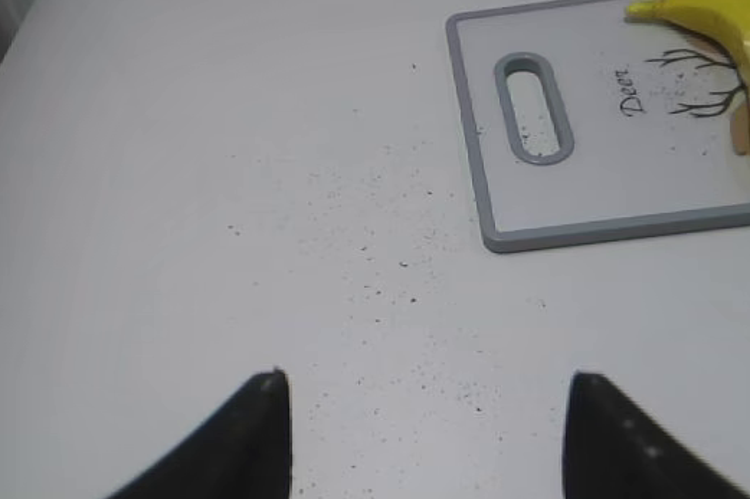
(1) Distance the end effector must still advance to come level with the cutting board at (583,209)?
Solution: Close to 11.6 in.
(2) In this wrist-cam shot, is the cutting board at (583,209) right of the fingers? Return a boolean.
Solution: true
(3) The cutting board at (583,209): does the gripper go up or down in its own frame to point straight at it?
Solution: Go down.
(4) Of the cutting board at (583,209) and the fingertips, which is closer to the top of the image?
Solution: The cutting board at (583,209) is nearer the top of the image than the fingertips.
